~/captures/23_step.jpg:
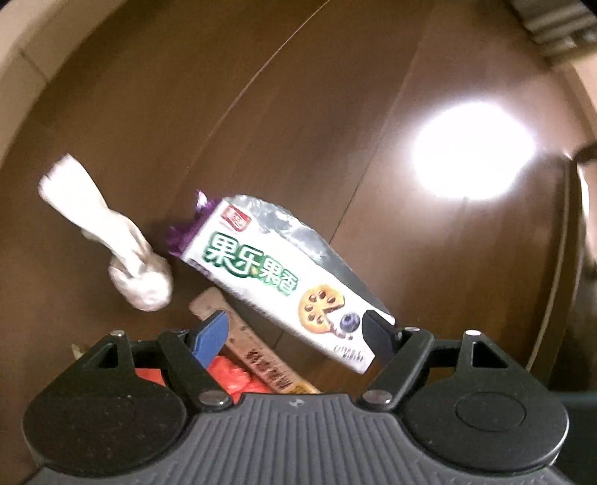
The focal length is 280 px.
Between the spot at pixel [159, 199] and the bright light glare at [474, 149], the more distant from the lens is the bright light glare at [474, 149].
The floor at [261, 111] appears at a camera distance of 0.231 metres.
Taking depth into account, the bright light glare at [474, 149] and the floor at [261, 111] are 0.278 metres apart.
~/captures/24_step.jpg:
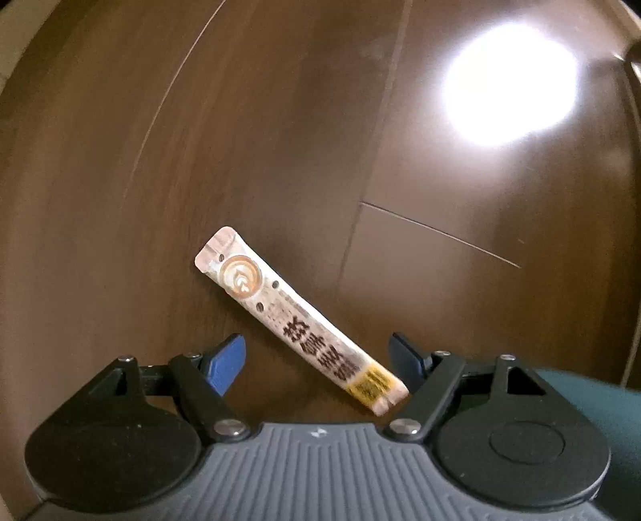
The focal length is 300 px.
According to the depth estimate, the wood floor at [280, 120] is 0.170 metres from the camera.
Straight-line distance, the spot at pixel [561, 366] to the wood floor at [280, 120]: 0.344 metres.
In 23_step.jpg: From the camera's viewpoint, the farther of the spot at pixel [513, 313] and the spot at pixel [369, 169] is the spot at pixel [513, 313].
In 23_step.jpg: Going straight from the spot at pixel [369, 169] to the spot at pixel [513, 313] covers 0.323 metres.
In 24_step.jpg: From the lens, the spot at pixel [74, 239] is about 0.151 metres away.
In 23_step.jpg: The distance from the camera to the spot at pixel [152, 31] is 0.194 metres.
